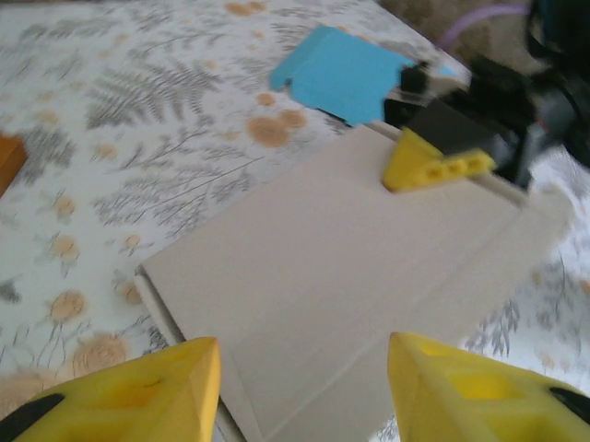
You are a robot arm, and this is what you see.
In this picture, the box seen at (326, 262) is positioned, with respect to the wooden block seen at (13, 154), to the right.
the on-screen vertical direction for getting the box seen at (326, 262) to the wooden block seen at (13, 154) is up
